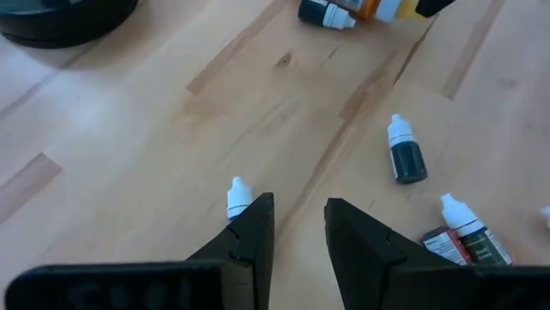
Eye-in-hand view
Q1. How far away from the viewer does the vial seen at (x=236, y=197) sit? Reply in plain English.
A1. Its depth is about 16.7 centimetres.

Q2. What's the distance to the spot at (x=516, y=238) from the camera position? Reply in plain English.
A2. 17.4 centimetres, roughly.

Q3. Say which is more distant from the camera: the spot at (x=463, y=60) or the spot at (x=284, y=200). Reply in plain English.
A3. It would be the spot at (x=463, y=60).

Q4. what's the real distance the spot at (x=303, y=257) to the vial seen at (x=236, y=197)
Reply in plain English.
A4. My estimate is 5.4 centimetres.

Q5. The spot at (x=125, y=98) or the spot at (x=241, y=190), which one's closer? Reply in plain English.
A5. Pretty sure it's the spot at (x=241, y=190).

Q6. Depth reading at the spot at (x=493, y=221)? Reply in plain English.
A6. About 17.8 centimetres.

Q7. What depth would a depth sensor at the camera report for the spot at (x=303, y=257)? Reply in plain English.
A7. Depth: 16.7 centimetres.

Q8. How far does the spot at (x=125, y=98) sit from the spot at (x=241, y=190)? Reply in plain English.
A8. 12.0 centimetres or so.

